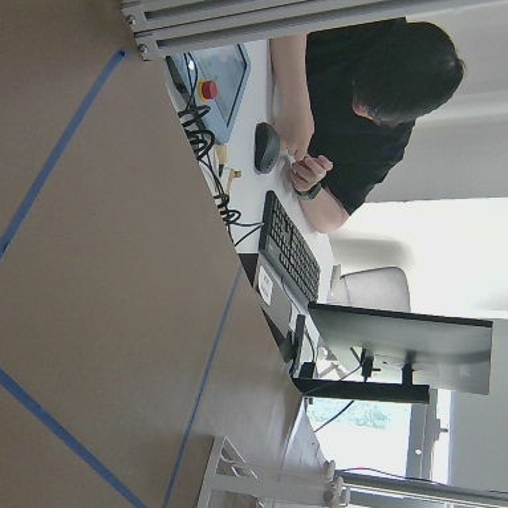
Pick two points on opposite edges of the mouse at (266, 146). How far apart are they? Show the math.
True size ~ 10.1 cm
Edge pixels: (265, 173), (268, 124)
Size in pixels = sqrt((268 - 265)**2 + (173 - 124)**2) = 49 px
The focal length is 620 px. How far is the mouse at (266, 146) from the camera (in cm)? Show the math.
Depth = focal length * true size / size in pixels = 620 * 10.1 / 49 = 127.8 cm
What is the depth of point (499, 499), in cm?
131.2
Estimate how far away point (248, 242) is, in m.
1.260
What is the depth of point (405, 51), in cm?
135.5
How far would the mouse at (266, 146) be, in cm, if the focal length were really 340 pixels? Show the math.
Depth = focal length * true size / size in pixels = 340 * 10.1 / 49 = 70.1 cm
